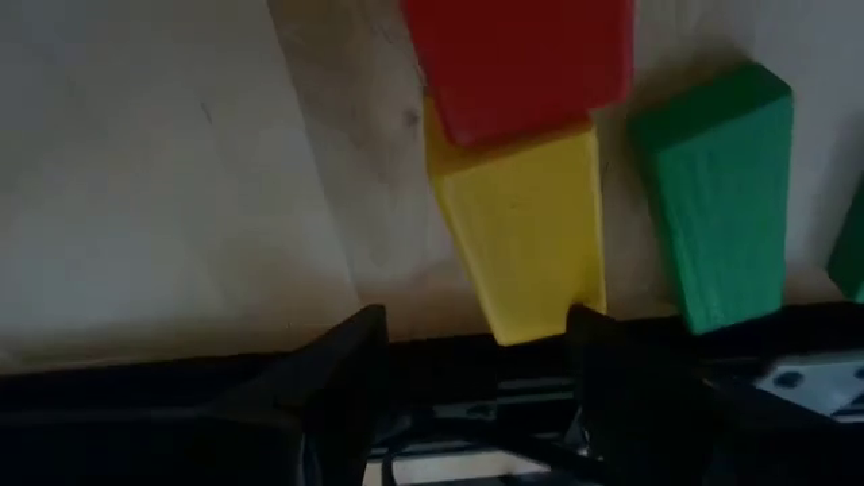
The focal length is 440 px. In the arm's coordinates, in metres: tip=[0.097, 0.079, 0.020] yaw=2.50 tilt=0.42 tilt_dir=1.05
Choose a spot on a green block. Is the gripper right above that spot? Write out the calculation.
Green block: at (709, 191)
Going straight down, the gripper lands at: (477, 319)
Offset right in the image ~ 0.053 m
Offset up in the image ~ 0.028 m
Image right, in the arm's axes = (cos(yaw), sin(yaw)) = (cos(2.50), sin(2.50)) = (-0.801, 0.598)
Image up, in the arm's axes = (-sin(yaw), cos(yaw)) = (-0.598, -0.801)
Move = offset right * image right + offset up * image up = 0.053 * (-0.801, 0.598) + 0.028 * (-0.598, -0.801) = (-0.059, 0.009) m
Goal = tip + move = (0.097, 0.079) + (-0.059, 0.009) = (0.038, 0.088) m
Length of the move = sqrt((-0.059)**2 + 0.009**2) = 0.060 m
Lined up (within 0.02 m)? 0.060 >= 0.02, so no
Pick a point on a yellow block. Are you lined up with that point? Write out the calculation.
Yellow block: at (520, 230)
Going straight down, the gripper lands at: (477, 319)
Offset right in the image ~ 0.005 m
Offset up in the image ~ 0.031 m
Image right, in the arm's axes = (cos(yaw), sin(yaw)) = (cos(2.50), sin(2.50)) = (-0.801, 0.598)
Image up, in the arm's axes = (-sin(yaw), cos(yaw)) = (-0.598, -0.801)
Move = offset right * image right + offset up * image up = 0.005 * (-0.801, 0.598) + 0.031 * (-0.598, -0.801) = (-0.023, -0.022) m
Goal = tip + move = (0.097, 0.079) + (-0.023, -0.022) = (0.074, 0.057) m
Length of the move = sqrt((-0.023)**2 + (-0.022)**2) = 0.032 m
Lined up (within 0.02 m)? 0.032 >= 0.02, so no
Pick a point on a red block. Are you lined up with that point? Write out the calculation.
Red block: at (520, 61)
Going straight down, the gripper lands at: (477, 319)
Offset right in the image ~ 0.002 m
Offset up in the image ~ 0.065 m
Image right, in the arm's axes = (cos(yaw), sin(yaw)) = (cos(2.50), sin(2.50)) = (-0.801, 0.598)
Image up, in the arm's axes = (-sin(yaw), cos(yaw)) = (-0.598, -0.801)
Move = offset right * image right + offset up * image up = 0.002 * (-0.801, 0.598) + 0.065 * (-0.598, -0.801) = (-0.040, -0.051) m
Goal = tip + move = (0.097, 0.079) + (-0.040, -0.051) = (0.057, 0.028) m
Length of the move = sqrt((-0.040)**2 + (-0.051)**2) = 0.065 m
Lined up (within 0.02 m)? 0.065 >= 0.02, so no
